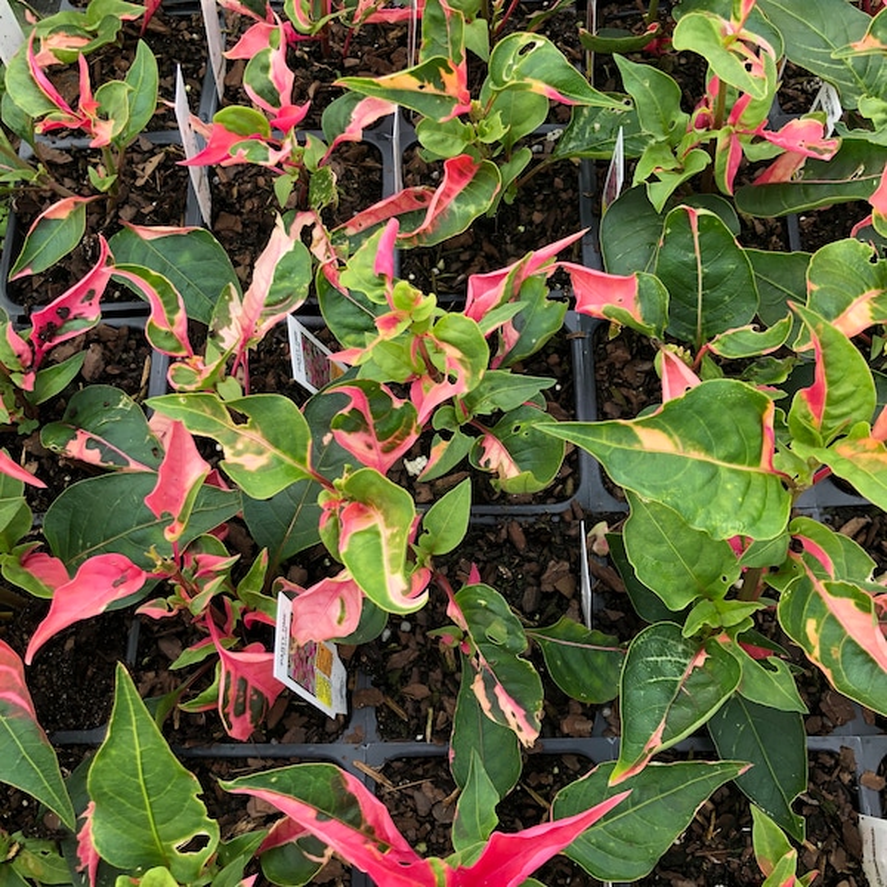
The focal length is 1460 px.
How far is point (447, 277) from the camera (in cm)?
92.2
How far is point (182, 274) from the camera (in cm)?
87.4
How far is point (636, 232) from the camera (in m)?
0.856
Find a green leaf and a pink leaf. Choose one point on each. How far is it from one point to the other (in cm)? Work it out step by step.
Green leaf: at (697, 459), depth ≈ 59.3 cm
Pink leaf: at (359, 835), depth ≈ 62.1 cm
Offset across the image ≈ 21.2 cm
Depth offset = 62.1 - 59.3 = 2.8 cm
Straight-line distance = √(offset across the image² + depth offset²) = √(21.2² + 2.8²) = 21.4 cm
